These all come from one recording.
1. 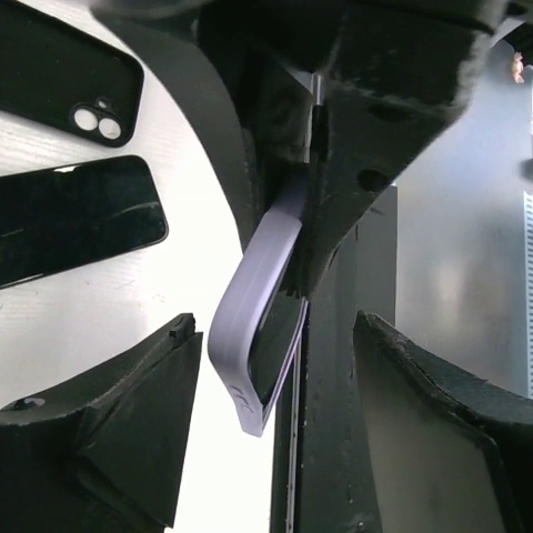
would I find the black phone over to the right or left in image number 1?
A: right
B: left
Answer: B: left
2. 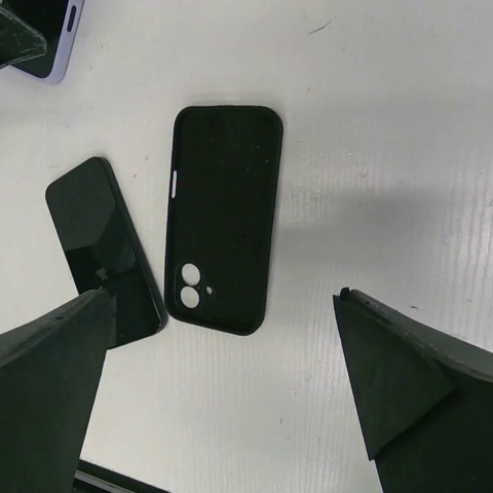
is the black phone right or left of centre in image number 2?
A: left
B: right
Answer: A: left
